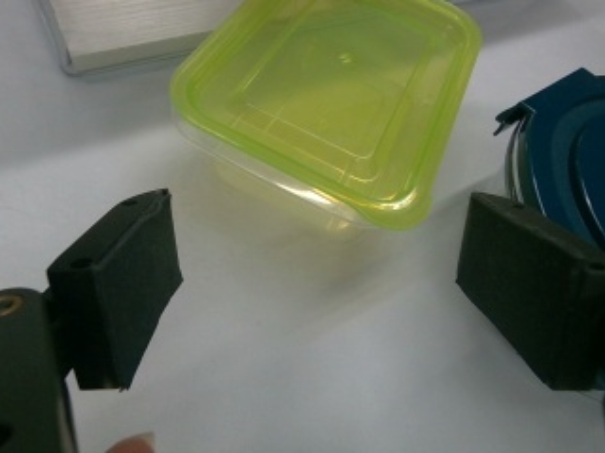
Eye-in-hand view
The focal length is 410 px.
depth difference (the yellow-green lidded plastic box at (x=329, y=104) farther than point (x=133, y=357)):
9.8cm.
depth difference (point (x=588, y=27) farther than point (x=182, y=218)):
15.9cm.
depth difference (point (x=123, y=110) farther than point (x=466, y=265)):
9.9cm.
depth difference (point (x=403, y=295) farther than point (x=212, y=119)):
3.8cm.
